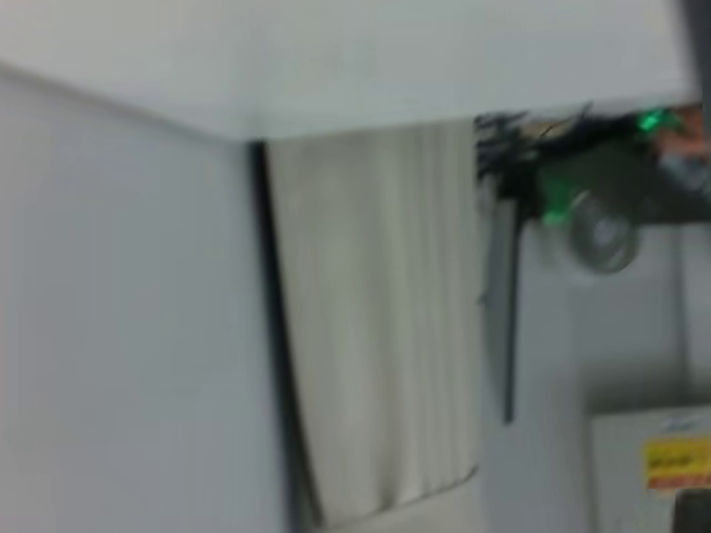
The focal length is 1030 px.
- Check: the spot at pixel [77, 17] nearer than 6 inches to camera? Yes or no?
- No.
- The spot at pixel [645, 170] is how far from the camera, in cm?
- 182.5 centimetres.
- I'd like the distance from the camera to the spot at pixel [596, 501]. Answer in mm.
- 3301 millimetres.
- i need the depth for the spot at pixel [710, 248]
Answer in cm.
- 324.1 centimetres.
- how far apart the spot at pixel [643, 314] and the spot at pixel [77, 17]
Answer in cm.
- 308.3 centimetres.
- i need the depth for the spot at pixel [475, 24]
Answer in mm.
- 460 millimetres.
